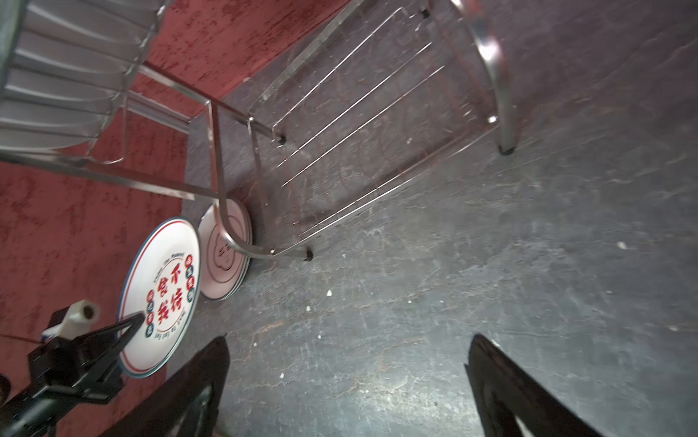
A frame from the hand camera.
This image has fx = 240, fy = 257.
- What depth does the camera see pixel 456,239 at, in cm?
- about 29.2 cm
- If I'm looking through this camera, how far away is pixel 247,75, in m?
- about 0.608 m
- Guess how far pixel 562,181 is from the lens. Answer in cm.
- about 24.6 cm
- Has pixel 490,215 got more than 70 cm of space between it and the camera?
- no
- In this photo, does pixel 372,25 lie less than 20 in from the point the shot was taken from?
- yes
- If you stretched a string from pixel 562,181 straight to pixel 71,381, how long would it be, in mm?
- about 607 mm
